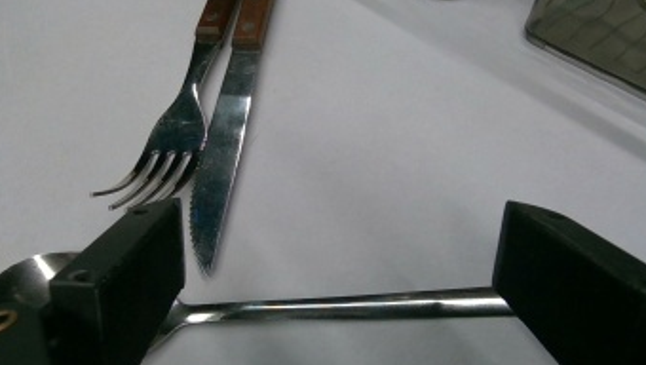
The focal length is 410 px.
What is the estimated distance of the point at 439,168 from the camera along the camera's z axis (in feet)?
0.497

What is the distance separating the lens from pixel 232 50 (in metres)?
0.186

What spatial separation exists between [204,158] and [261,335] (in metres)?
0.068

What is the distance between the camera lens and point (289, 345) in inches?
4.52

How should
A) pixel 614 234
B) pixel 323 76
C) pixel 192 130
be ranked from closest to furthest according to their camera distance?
pixel 614 234
pixel 192 130
pixel 323 76

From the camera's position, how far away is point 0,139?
6.43 inches

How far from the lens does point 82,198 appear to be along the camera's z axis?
5.72 inches

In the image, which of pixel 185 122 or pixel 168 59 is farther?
pixel 168 59

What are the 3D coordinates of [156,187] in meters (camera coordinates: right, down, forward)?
(-0.060, 0.002, 0.145)

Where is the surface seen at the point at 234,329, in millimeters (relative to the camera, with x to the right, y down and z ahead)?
(-26, 43, 117)

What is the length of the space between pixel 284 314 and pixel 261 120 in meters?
0.080

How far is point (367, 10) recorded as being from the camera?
0.210 m

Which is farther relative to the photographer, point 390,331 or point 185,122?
point 185,122

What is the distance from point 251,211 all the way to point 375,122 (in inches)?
2.40

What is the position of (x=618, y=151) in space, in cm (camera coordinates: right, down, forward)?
(10.7, -1.1, 15.5)

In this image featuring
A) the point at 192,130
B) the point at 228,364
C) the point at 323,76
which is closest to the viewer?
the point at 228,364

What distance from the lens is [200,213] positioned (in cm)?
13.8

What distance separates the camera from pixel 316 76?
18.1 centimetres

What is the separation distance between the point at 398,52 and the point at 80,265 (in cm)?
16.2

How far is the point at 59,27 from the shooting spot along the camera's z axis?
0.210 meters

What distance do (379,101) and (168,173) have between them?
88 mm

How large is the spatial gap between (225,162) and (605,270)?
11.7cm

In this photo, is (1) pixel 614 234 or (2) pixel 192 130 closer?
(1) pixel 614 234
